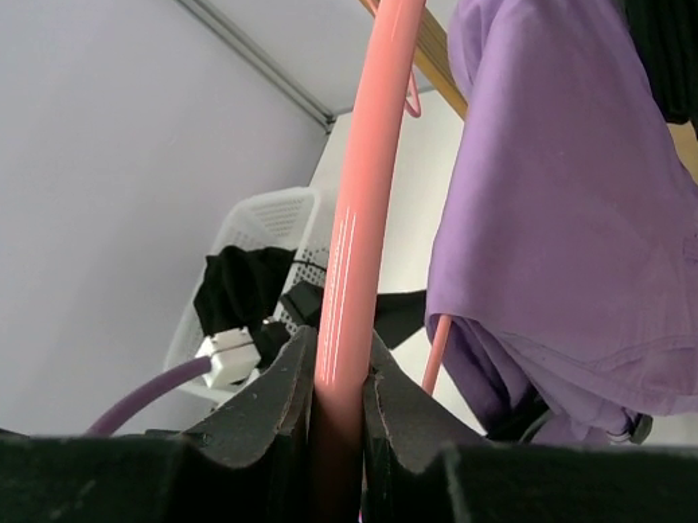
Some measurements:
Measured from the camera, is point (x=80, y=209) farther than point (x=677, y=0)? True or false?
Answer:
true
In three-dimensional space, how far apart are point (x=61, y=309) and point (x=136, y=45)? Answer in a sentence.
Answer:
The distance of point (x=61, y=309) from point (x=136, y=45) is about 0.458 meters.
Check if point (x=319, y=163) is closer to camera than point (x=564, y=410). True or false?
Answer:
false
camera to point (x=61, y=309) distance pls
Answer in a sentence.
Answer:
The z-distance from the camera to point (x=61, y=309) is 0.822 meters.
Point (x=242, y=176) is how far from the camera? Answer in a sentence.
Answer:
Looking through the camera, point (x=242, y=176) is about 1.037 meters away.
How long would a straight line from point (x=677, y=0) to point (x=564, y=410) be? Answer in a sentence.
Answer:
The distance from point (x=677, y=0) to point (x=564, y=410) is 0.241 meters.
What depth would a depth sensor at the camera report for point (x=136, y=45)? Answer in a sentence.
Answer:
The estimated depth of point (x=136, y=45) from the camera is 0.889 meters.
